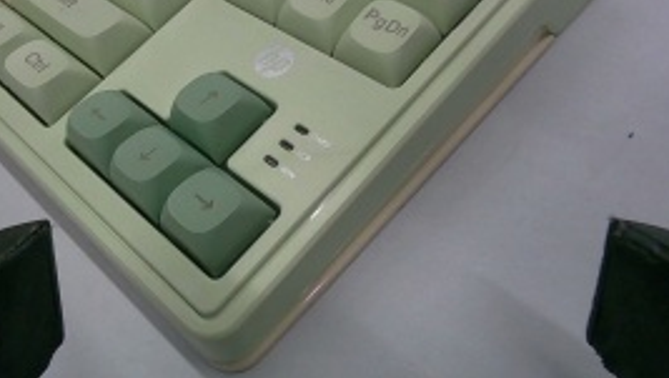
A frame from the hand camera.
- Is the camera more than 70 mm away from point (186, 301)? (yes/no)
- Yes.
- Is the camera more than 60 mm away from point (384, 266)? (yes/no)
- Yes.
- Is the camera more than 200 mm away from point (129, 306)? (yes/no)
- No.
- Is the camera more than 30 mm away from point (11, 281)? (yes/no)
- Yes.
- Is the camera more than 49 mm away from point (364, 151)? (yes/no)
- Yes.
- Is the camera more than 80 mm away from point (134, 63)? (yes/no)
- Yes.
